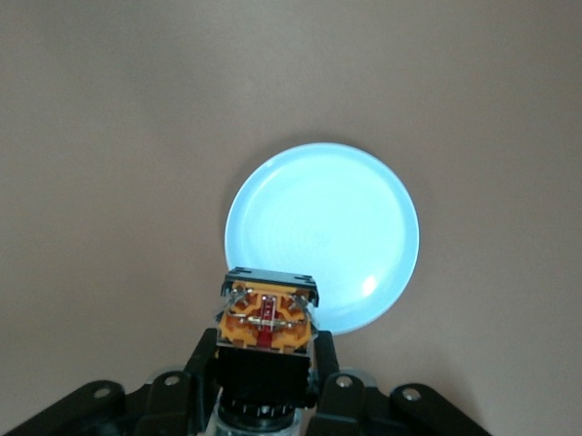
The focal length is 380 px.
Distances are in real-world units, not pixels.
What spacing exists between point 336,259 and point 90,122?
0.272m

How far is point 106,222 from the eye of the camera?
0.373m

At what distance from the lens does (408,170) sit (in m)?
0.371

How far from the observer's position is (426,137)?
0.366 meters

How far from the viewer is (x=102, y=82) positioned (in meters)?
0.354

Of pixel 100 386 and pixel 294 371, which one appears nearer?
pixel 100 386

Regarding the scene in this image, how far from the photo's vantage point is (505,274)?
0.387 m

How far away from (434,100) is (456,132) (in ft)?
0.123

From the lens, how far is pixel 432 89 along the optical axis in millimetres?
360

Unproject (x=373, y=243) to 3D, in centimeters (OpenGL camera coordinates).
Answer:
(8.2, -2.5, -37.6)

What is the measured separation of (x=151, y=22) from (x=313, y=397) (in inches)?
13.88

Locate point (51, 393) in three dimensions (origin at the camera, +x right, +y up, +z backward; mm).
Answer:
(-254, -187, -397)

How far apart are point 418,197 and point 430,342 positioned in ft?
0.509

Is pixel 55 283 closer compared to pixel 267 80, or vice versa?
pixel 267 80

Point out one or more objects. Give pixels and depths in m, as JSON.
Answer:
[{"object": "orange switch", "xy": [266, 320], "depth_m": 0.136}, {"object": "blue plate", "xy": [321, 226], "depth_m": 0.374}]

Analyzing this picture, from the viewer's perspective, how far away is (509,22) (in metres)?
0.353

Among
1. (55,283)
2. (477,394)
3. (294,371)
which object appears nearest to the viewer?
(294,371)

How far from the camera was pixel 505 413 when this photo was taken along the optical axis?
0.409 meters
